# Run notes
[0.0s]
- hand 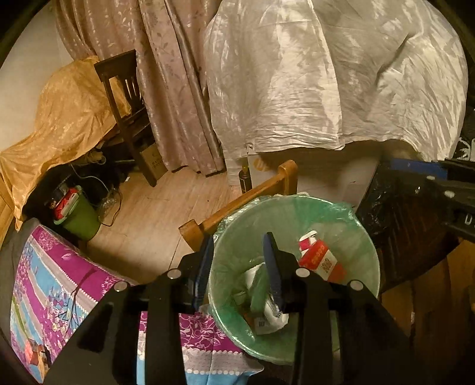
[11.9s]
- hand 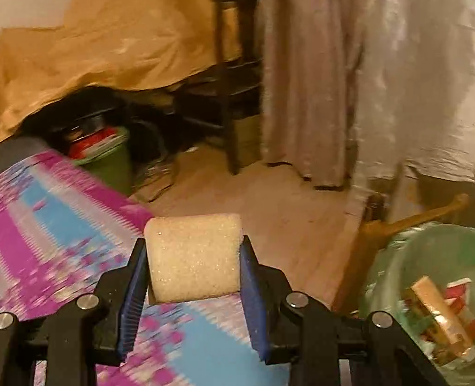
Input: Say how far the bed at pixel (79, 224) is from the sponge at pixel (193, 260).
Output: Roughly 46.4 centimetres.
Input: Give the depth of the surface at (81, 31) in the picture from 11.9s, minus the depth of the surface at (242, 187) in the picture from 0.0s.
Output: 20.9 centimetres.
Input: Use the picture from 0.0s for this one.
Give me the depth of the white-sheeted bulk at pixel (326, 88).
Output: Roughly 26.8 centimetres.
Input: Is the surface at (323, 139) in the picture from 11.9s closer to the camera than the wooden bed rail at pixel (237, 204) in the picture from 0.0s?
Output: No.
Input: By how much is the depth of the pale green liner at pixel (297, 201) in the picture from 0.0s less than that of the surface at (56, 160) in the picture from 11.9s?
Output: 44.9 centimetres.
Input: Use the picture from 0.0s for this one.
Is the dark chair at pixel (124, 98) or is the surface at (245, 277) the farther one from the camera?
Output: The dark chair at pixel (124, 98).
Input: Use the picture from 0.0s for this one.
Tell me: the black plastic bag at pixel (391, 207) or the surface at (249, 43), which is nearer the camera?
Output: The surface at (249, 43).
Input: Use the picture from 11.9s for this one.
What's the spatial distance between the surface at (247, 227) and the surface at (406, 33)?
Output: Roughly 92.6 centimetres.
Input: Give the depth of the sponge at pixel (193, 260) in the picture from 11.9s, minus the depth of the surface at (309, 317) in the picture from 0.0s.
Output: 5.6 centimetres.
